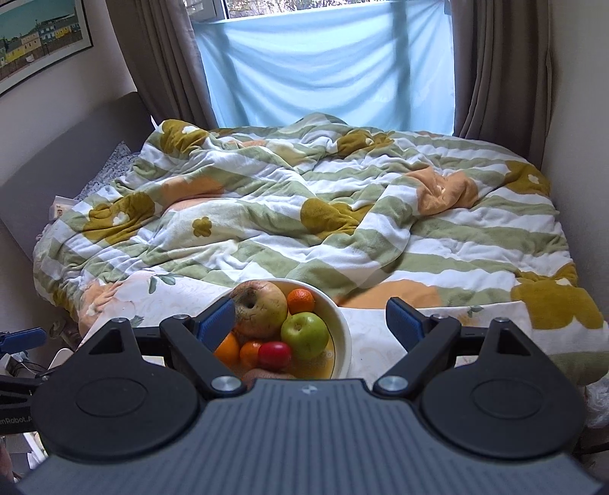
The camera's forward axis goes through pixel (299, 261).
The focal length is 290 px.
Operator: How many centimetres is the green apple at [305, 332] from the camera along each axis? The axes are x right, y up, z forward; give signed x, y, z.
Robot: (-0.3, -10.2, 28.3)
